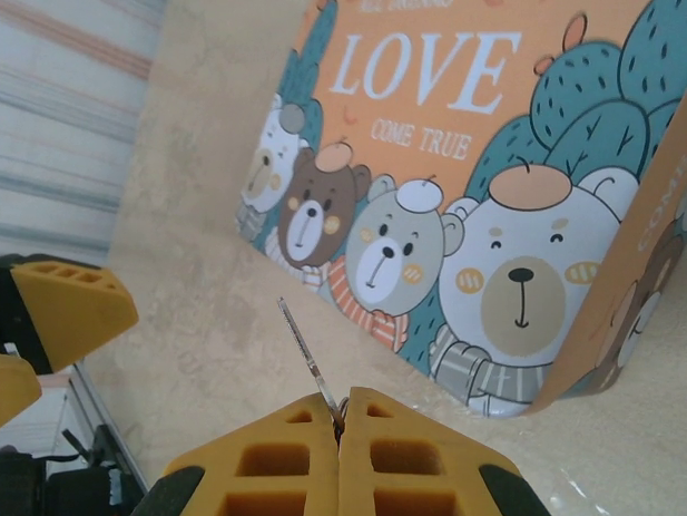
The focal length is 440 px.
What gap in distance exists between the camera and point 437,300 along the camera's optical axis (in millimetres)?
130

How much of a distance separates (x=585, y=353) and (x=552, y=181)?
0.049m

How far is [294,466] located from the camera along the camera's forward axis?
2.91 inches

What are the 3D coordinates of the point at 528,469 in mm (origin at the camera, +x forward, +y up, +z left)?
(173, -85, -74)

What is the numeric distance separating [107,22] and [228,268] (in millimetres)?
500

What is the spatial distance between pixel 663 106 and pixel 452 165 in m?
0.054

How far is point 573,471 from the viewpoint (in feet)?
0.528

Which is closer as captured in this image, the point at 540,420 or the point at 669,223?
the point at 669,223

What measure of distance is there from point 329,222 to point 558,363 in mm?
97

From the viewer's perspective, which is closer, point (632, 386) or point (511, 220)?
point (511, 220)

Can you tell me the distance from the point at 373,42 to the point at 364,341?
0.153 metres

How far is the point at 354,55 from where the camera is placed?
17.7cm

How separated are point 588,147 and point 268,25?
36.6 centimetres

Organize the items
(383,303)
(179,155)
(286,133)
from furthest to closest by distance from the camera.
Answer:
(179,155) > (286,133) > (383,303)

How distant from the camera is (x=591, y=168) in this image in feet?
0.339

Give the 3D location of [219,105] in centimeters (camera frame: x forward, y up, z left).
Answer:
(44.5, 15.7, 12.7)

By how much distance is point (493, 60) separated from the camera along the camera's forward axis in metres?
0.128

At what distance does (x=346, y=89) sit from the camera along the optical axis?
0.581 feet

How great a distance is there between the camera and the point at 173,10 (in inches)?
24.21

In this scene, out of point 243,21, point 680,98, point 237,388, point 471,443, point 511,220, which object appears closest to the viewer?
point 471,443

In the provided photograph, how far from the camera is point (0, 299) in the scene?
0.211m

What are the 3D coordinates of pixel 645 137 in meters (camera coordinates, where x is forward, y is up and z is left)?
(0.096, 0.027, -0.067)

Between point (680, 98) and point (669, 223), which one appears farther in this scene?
point (669, 223)
